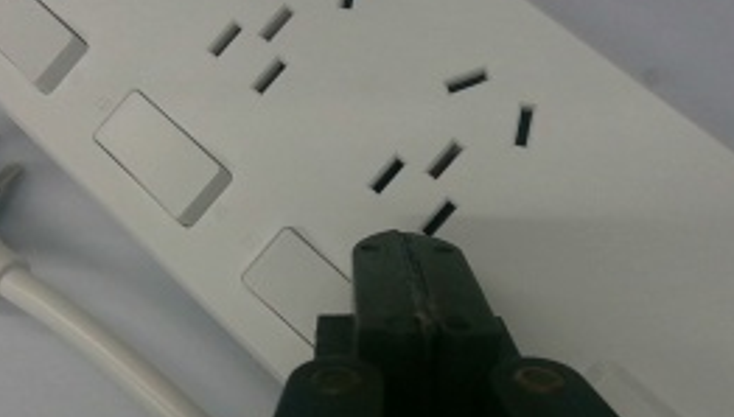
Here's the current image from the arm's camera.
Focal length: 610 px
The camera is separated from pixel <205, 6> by 12.6 cm.
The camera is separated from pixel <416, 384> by 7.4 cm.
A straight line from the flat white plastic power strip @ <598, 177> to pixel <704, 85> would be 4.6 cm long.
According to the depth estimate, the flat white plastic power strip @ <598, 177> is 11.0 cm from the camera.
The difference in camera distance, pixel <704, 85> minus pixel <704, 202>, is 2.9 cm.
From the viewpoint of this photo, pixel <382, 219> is 11.3 cm away.
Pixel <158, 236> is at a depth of 11.8 cm.
